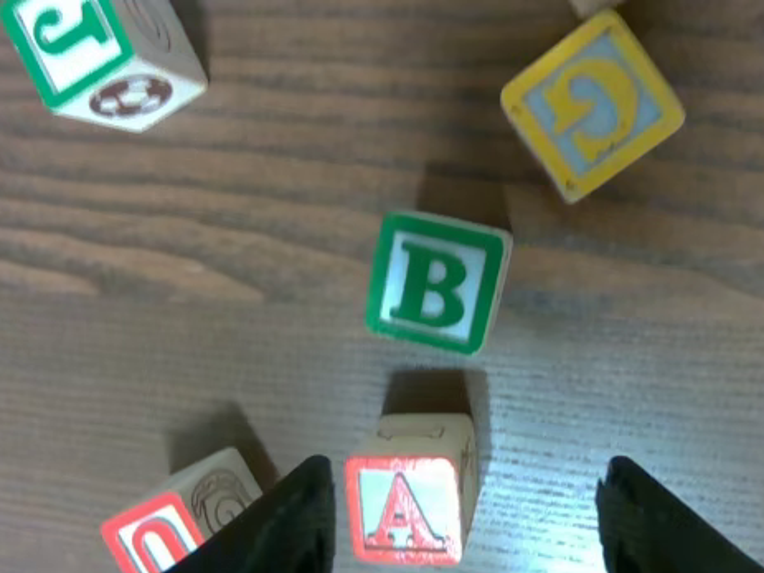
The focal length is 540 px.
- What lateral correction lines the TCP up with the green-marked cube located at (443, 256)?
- Close to 4mm left.
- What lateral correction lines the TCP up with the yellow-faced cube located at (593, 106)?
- Close to 29mm right.
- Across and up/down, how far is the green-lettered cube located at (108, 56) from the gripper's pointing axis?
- Move the gripper 89mm left and 68mm up.
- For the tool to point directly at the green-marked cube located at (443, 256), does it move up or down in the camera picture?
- It's up.
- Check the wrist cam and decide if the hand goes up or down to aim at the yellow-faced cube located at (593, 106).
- Nudge it up.
